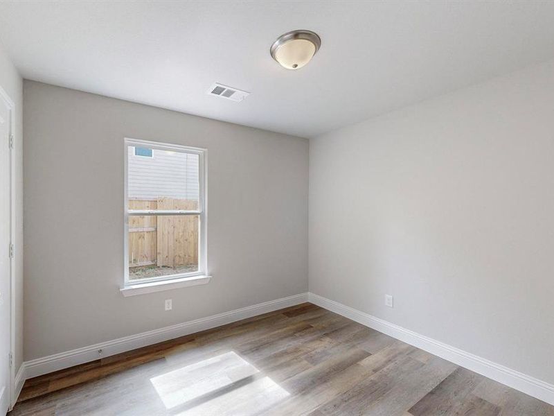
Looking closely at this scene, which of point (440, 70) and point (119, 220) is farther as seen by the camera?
point (119, 220)

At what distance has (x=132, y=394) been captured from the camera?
217 centimetres

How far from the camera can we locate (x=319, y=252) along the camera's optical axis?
4.16m

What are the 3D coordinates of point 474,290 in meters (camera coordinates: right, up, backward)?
(1.76, -0.73, -2.49)

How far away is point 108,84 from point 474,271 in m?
3.66

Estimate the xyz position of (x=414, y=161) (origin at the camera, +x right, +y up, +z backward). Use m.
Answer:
(1.46, 0.50, -2.98)

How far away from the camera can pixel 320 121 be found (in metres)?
3.51

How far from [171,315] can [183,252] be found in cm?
71

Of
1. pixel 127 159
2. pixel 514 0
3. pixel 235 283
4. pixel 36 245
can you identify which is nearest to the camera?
pixel 514 0

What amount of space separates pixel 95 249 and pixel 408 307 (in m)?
3.23

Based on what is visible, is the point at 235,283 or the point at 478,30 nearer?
the point at 478,30

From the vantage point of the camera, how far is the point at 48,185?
2459 mm

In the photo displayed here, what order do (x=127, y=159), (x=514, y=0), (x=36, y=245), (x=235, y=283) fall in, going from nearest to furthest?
(x=514, y=0) < (x=36, y=245) < (x=127, y=159) < (x=235, y=283)

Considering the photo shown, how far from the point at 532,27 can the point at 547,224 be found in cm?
138

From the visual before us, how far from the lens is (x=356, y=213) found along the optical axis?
3585 millimetres

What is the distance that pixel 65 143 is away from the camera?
2.53m

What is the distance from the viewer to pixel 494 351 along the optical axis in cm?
237

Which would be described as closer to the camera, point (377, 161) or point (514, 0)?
point (514, 0)

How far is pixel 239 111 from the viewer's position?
3141mm

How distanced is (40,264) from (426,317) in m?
3.65

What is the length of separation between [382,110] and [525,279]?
205 cm

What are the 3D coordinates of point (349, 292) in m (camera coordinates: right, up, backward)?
(0.95, -1.10, -3.67)

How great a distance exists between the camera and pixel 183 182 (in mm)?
3272
